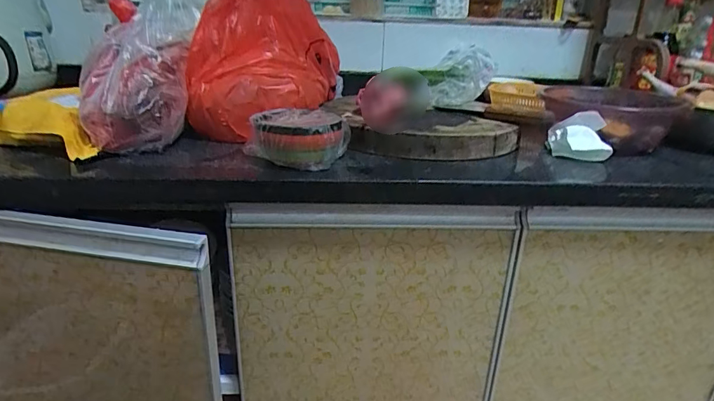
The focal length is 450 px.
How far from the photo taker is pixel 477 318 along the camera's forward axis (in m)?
0.68

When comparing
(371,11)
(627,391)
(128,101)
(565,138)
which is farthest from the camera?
(371,11)

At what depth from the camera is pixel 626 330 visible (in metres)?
0.70

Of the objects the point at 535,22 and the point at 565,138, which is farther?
the point at 535,22

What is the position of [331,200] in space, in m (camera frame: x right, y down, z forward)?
(-0.034, 0.000, 0.596)

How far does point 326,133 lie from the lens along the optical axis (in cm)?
56.2

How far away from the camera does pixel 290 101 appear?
720 millimetres

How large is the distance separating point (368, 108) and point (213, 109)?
25.4 cm

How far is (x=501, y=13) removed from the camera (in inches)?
42.28

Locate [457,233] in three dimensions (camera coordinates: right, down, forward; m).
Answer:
(0.139, 0.045, 0.625)

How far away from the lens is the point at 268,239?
61.7cm

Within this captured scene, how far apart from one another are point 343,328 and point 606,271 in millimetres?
394

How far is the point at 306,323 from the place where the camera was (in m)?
0.68

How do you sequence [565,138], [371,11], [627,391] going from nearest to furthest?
[565,138], [627,391], [371,11]

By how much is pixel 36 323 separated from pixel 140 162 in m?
0.25

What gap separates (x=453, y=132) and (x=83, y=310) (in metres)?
0.54

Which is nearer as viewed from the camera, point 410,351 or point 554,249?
point 554,249

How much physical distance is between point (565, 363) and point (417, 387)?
9.47 inches

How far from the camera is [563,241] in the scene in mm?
633

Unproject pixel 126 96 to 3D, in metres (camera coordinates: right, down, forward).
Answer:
(-0.307, -0.139, 0.605)

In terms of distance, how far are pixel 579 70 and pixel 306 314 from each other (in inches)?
34.22

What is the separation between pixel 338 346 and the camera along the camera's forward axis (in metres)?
0.69

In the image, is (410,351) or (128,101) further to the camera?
(410,351)
